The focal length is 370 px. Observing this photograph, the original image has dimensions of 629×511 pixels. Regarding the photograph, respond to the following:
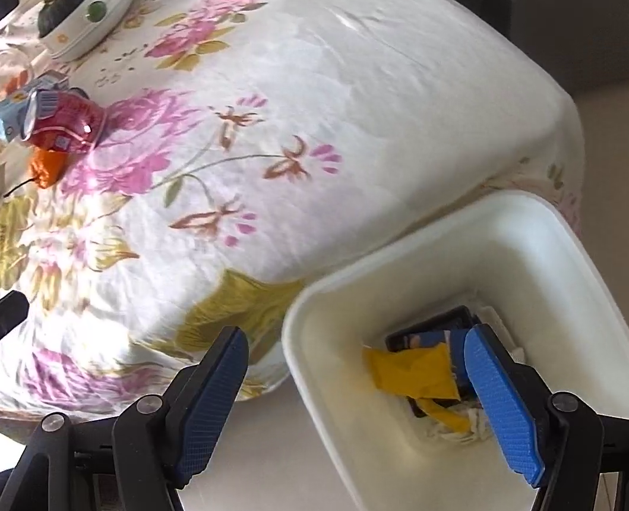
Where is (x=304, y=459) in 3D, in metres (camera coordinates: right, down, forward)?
(-0.020, 0.285, 0.457)

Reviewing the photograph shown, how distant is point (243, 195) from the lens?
235 millimetres

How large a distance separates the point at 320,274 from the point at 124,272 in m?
0.14

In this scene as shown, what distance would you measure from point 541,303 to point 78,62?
672 mm

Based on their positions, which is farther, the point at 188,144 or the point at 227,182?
the point at 188,144

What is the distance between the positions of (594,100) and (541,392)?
0.70 metres

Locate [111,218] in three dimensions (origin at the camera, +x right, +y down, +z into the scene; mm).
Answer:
(-167, -28, 265)

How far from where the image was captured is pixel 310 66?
26.7 cm

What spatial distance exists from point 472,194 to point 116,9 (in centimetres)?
52.5

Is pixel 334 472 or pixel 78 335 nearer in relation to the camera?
pixel 78 335

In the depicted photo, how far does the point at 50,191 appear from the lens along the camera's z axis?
316 mm

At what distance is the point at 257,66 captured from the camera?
28.3 cm

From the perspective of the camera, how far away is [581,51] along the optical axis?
1.238ft

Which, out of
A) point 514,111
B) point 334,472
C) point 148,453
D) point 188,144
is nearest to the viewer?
point 148,453

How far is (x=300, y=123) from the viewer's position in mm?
246

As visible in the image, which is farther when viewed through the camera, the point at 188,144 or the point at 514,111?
the point at 188,144

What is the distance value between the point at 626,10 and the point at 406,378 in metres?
0.62

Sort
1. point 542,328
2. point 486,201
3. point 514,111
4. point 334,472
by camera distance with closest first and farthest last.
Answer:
point 514,111
point 486,201
point 542,328
point 334,472

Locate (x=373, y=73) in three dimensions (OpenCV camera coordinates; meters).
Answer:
(0.042, -0.136, 0.247)

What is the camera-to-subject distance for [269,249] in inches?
8.47

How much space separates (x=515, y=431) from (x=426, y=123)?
0.654ft

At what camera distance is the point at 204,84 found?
0.961 ft

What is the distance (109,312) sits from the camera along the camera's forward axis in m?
0.23
